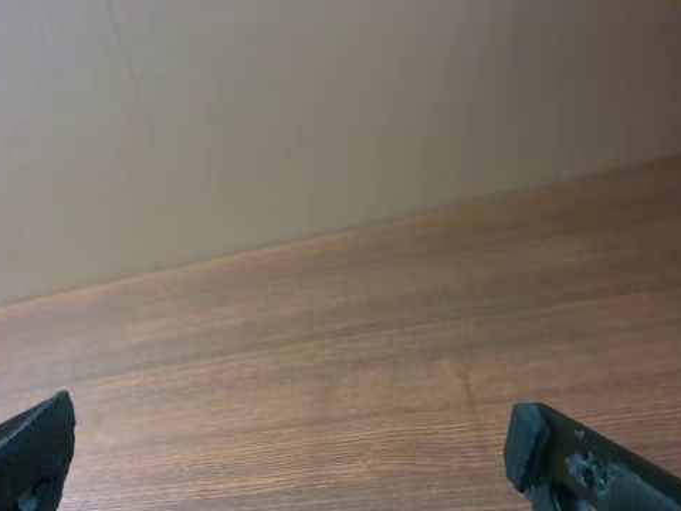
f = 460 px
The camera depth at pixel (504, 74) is 0.550 metres.
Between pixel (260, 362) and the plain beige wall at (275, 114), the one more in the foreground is pixel (260, 362).
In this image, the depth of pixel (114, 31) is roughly 0.511 metres.
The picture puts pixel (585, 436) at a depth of 0.080 metres.
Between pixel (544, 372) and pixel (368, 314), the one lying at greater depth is pixel (368, 314).
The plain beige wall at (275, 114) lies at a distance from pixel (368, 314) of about 0.278 metres.
